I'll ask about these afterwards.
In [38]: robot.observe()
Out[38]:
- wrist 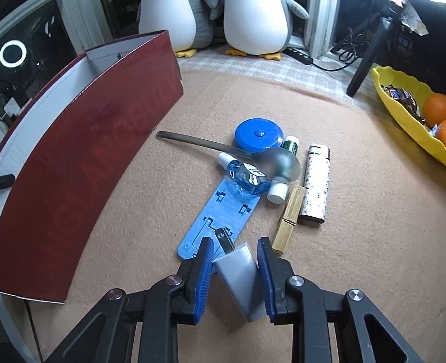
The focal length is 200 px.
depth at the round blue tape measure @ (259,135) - 19.1 cm
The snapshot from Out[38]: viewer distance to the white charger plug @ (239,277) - 10.1 cm
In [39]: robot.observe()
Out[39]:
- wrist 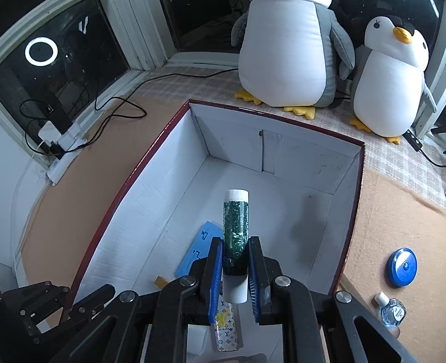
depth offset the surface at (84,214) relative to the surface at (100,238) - 13.6 cm
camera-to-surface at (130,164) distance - 31.9 cm
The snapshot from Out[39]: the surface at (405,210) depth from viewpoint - 19.1 cm
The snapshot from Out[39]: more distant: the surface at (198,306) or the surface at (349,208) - the surface at (349,208)
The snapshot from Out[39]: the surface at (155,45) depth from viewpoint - 45.4 cm
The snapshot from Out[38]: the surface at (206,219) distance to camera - 16.1 cm
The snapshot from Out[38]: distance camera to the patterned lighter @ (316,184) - 16.3 cm
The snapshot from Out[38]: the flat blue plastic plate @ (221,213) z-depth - 16.1 cm
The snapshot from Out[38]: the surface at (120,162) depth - 18.8 cm
